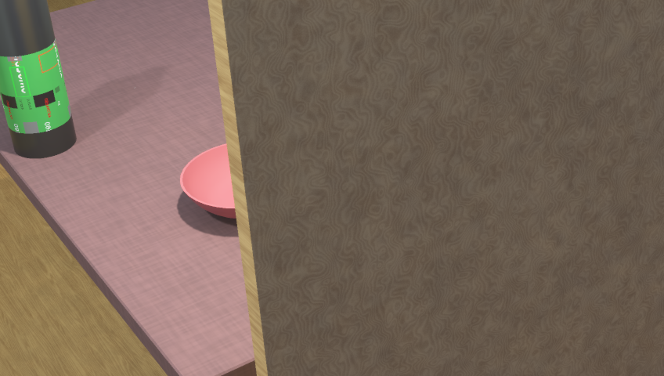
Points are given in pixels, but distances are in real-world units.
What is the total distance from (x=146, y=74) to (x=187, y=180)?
41.4 cm

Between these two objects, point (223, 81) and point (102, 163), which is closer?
point (223, 81)

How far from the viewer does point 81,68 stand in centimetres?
171.3

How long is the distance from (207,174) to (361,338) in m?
0.563

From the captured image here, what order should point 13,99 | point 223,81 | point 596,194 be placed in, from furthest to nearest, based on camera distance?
point 13,99, point 596,194, point 223,81

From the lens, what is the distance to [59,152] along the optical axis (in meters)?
1.469

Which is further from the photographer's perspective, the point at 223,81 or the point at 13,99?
the point at 13,99

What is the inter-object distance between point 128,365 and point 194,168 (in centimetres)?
103.6

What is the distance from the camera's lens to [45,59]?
140.4 cm

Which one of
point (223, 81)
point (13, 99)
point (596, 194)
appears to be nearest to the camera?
point (223, 81)

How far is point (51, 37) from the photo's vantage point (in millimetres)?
1408

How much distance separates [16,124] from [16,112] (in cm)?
2.1

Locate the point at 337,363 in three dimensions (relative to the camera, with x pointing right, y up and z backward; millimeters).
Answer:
(4, -140, -839)

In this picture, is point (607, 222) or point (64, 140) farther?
point (64, 140)

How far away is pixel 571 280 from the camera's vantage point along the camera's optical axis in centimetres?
96.9

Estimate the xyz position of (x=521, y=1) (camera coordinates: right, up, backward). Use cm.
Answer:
(14.2, 13.9, -78.4)

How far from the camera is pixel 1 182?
2.968m

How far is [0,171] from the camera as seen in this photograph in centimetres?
301.8

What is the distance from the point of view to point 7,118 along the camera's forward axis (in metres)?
1.451

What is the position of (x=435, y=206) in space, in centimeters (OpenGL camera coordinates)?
(8.2, -1.4, -82.6)

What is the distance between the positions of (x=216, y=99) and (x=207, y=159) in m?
0.242

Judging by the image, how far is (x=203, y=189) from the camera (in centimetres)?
133.6

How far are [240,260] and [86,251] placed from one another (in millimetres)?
192
